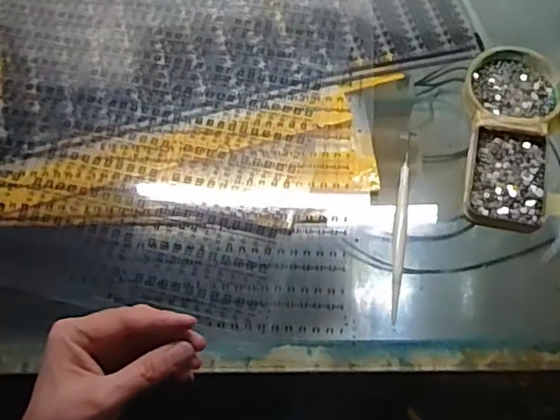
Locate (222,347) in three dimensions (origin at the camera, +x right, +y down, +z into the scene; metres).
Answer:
(-0.043, 0.103, 0.436)

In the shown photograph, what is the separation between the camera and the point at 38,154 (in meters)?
0.506

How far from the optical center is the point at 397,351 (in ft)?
1.404

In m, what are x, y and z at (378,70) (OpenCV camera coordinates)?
(0.090, -0.129, 0.523)

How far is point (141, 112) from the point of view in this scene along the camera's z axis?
1.693ft

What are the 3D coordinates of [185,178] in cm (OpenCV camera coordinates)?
(-7.7, -2.6, 48.1)

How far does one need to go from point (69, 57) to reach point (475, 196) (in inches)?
15.46

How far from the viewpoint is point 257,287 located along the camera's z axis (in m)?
0.442

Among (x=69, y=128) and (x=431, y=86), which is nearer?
(x=69, y=128)

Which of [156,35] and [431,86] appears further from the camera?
[431,86]

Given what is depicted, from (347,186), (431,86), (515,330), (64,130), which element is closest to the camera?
(347,186)

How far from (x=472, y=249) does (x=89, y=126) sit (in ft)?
1.351

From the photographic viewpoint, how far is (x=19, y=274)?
47.5 centimetres

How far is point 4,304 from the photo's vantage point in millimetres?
470

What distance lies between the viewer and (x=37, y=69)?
1.802 feet

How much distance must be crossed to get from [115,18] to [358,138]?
0.886 ft

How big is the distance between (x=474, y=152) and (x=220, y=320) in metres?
0.245

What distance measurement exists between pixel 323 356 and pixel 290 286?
57 millimetres

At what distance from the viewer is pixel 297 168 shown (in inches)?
18.79

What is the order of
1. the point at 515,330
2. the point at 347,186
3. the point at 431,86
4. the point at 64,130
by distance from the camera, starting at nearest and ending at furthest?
the point at 347,186, the point at 64,130, the point at 515,330, the point at 431,86

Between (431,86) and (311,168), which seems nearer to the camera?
(311,168)

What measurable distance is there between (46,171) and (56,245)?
6.7cm

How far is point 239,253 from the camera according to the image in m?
0.454
